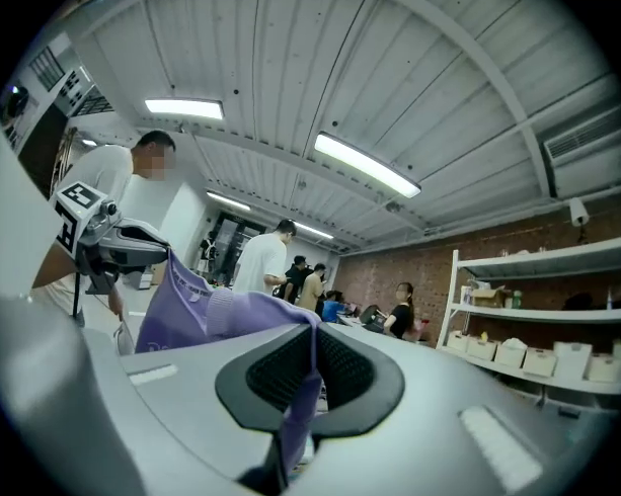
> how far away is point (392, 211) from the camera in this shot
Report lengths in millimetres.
1794
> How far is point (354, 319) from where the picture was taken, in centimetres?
301.5
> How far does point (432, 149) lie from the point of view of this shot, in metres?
1.145
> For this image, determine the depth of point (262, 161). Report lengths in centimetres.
227.2
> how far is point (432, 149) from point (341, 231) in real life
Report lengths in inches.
118.3
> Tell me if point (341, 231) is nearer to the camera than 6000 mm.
yep
